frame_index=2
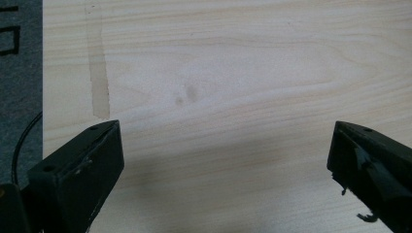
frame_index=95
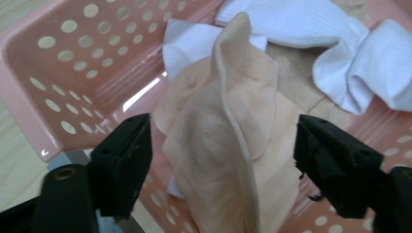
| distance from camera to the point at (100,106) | 6.8 in |
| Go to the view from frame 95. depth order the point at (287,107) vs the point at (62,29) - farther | the point at (287,107) |
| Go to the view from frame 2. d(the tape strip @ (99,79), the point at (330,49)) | 5.8 in |
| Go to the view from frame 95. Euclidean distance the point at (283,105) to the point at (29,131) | 5.9 in |
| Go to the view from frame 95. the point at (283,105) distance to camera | 6.0 in |
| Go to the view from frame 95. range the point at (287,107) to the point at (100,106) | 5.8 in |
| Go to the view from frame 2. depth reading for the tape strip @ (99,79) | 4.9 in |
